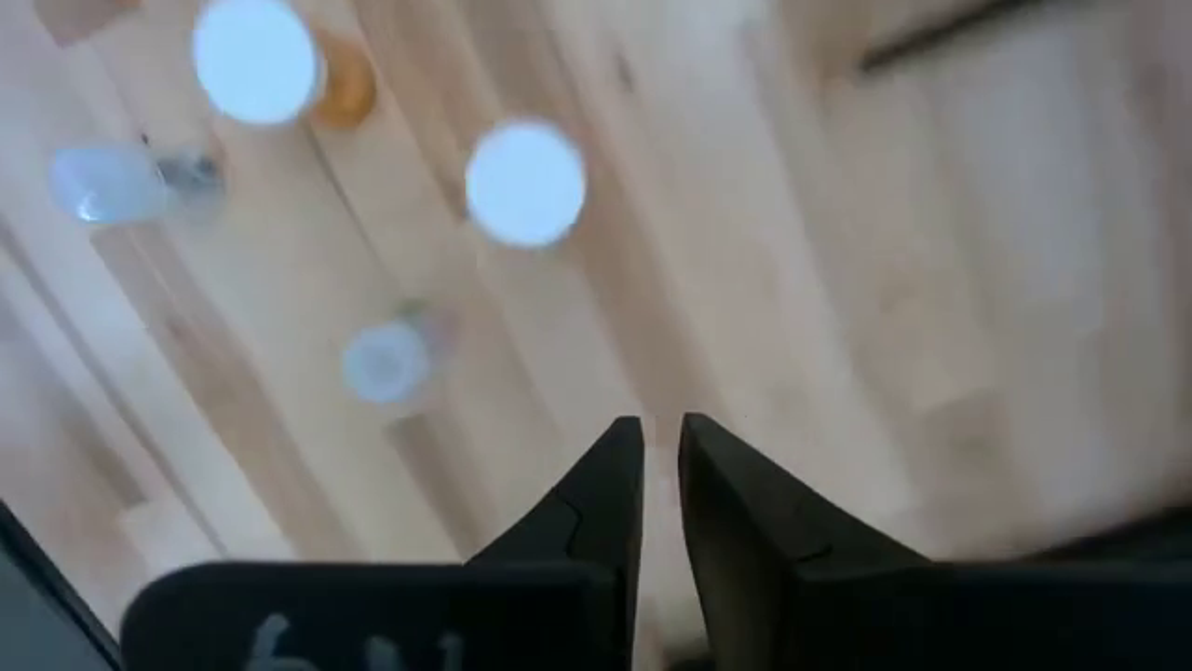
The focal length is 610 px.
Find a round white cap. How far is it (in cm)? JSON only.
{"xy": [386, 355], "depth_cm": 25.0}
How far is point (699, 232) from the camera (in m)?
0.294
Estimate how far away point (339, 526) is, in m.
0.346
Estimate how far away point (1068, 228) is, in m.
0.288
